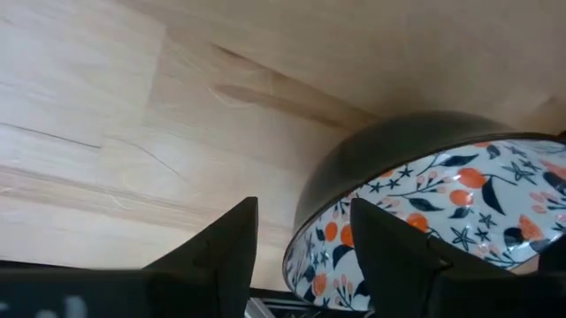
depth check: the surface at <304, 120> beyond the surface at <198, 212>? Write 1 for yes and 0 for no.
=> 0
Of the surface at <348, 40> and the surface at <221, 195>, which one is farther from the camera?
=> the surface at <221, 195>
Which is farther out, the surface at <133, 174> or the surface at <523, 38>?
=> the surface at <133, 174>
